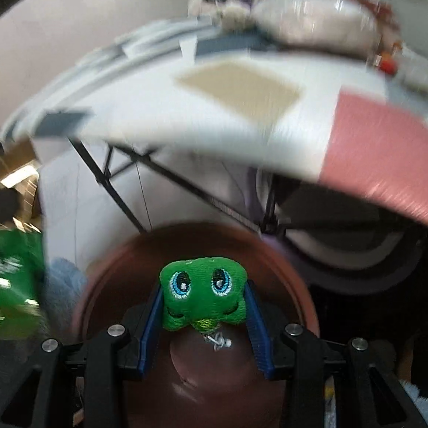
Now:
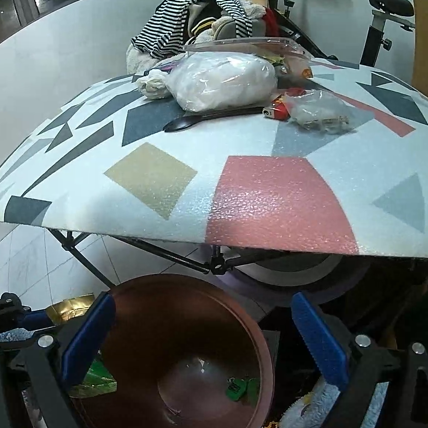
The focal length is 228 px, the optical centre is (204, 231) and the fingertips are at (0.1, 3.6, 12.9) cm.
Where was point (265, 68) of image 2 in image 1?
[369, 20]
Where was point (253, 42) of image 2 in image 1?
out of view
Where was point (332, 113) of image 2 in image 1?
out of view
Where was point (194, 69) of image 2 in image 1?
out of view
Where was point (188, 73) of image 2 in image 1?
[286, 0]
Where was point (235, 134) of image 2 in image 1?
[339, 73]
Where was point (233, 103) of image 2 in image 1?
[334, 43]
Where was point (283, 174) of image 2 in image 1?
[404, 127]
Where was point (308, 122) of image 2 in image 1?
[419, 85]
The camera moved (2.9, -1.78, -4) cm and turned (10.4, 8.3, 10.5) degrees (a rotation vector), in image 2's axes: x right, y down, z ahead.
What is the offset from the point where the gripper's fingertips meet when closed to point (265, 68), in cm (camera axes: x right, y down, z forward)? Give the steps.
Same point in image 1: (369, 20)
Lens distortion: too large to triangulate
Depth by eye ≈ 17.1 cm
Right of the camera ≈ 5.8 cm
Down from the camera ≈ -15.6 cm
Offset = (right, down, depth) − fingertips = (5.8, -15.6, 17.1) − (0.1, 3.6, 12.9) = (5.7, -19.2, 4.2) cm
Between the fingers? no
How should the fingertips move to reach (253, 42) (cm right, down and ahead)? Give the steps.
Same point in image 1: out of view, so can't triangulate
Depth by eye ≈ 18.8 cm
Right of the camera ≈ 5.6 cm
Down from the camera ≈ -21.6 cm
Offset = (right, down, depth) − fingertips = (5.6, -21.6, 18.8) − (0.1, 3.6, 12.9) = (5.5, -25.2, 5.9) cm
Between the fingers? no
